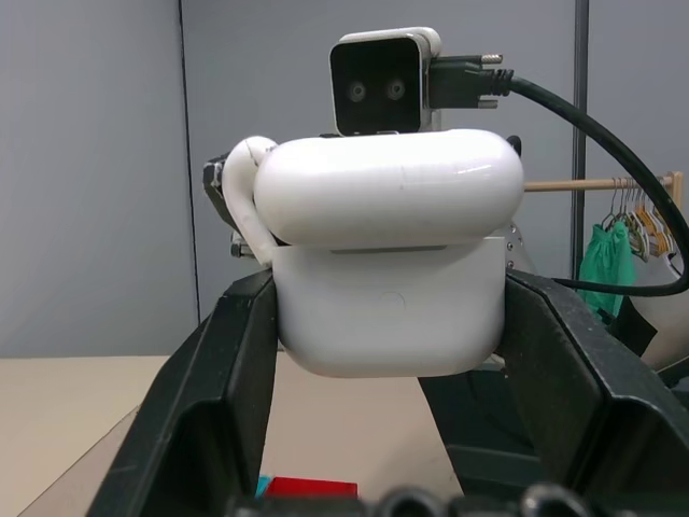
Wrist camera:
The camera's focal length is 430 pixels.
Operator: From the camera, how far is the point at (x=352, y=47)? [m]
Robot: roughly 0.176m
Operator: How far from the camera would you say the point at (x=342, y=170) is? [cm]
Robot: roughly 7.6cm
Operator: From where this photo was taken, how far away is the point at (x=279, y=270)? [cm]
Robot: roughly 9.2cm
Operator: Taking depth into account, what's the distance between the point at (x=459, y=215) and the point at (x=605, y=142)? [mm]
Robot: roughly 112mm
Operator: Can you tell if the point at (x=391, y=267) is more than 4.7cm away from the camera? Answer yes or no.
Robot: yes
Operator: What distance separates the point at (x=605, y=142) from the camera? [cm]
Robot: roughly 15.1cm
